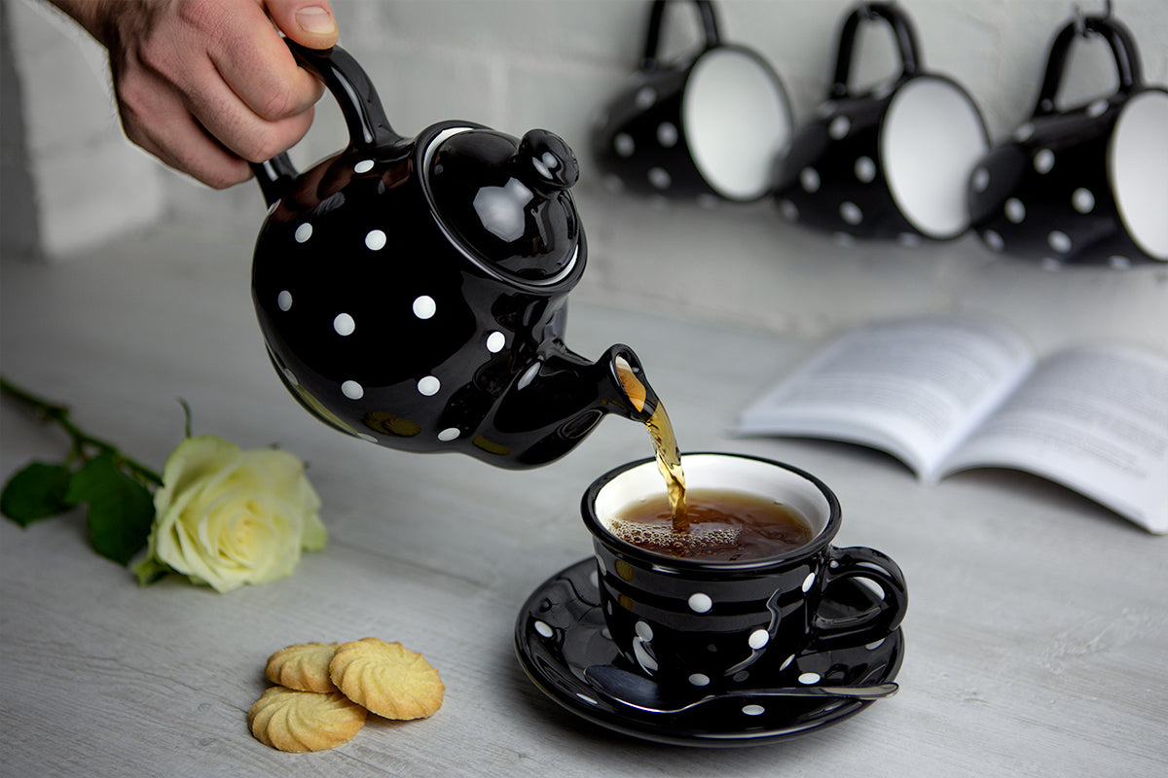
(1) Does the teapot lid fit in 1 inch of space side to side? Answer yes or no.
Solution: No.
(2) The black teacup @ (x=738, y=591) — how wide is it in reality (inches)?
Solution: 3.5 inches.
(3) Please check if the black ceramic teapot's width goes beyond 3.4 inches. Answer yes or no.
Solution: Yes.
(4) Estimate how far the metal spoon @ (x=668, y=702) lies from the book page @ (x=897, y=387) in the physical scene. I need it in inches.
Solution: 13.7 inches.
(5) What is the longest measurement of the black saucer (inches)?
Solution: 5.9 inches.
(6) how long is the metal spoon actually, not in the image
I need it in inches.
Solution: 4.8 inches.
